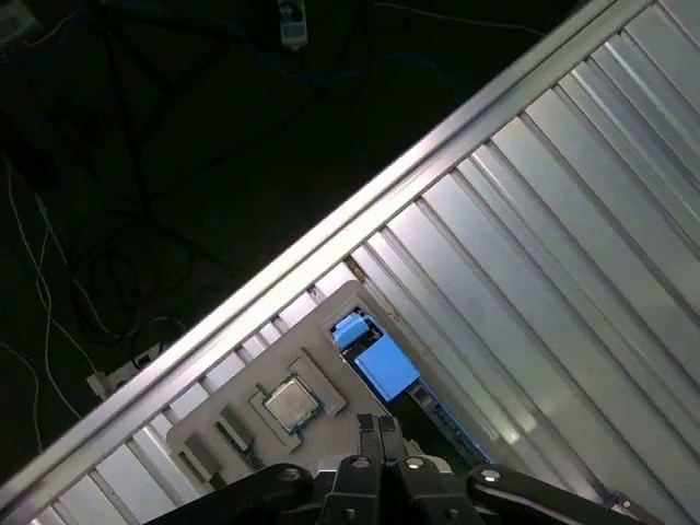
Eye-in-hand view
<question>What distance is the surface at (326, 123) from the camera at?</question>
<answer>1.227 metres</answer>
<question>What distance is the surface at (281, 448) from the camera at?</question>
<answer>0.347 metres</answer>
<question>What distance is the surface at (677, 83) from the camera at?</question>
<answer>0.383 metres</answer>
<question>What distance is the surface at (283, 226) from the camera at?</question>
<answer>1.212 metres</answer>
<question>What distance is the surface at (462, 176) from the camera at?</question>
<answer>0.377 metres</answer>
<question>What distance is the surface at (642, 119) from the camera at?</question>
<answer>0.381 metres</answer>
